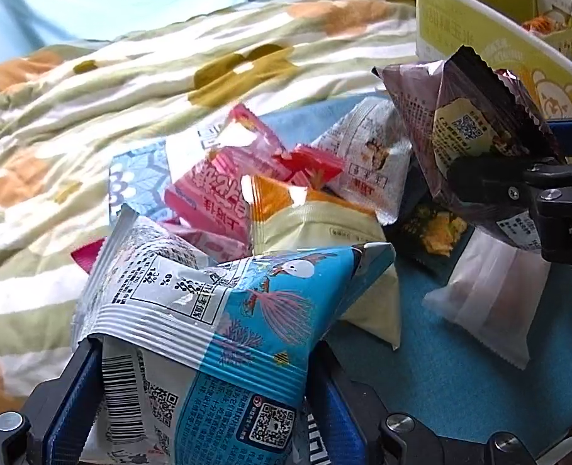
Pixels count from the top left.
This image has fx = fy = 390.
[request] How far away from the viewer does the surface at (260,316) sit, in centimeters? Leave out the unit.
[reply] 9.7
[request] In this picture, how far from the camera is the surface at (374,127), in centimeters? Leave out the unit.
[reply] 27.3
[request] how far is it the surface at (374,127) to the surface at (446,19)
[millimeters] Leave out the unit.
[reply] 212
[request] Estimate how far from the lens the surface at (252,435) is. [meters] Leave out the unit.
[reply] 0.087
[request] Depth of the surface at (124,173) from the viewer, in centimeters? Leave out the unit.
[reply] 35.4
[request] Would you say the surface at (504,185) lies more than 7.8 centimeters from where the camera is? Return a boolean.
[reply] True
